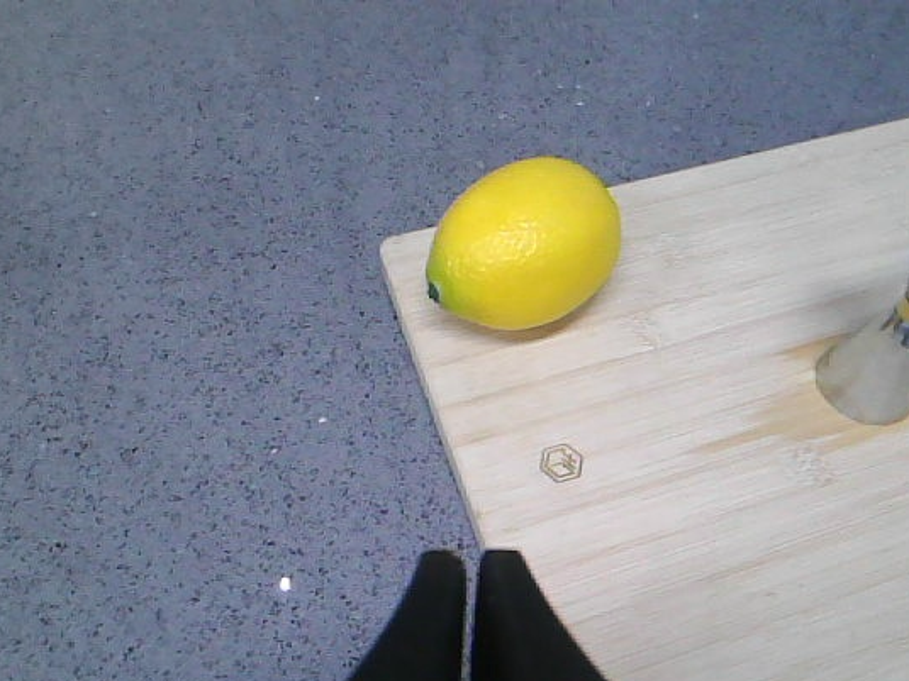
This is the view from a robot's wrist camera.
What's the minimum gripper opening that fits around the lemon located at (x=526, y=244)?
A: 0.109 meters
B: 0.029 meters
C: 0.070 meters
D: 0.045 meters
C
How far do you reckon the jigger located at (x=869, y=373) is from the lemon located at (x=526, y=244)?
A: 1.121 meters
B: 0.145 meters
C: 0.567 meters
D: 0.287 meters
B
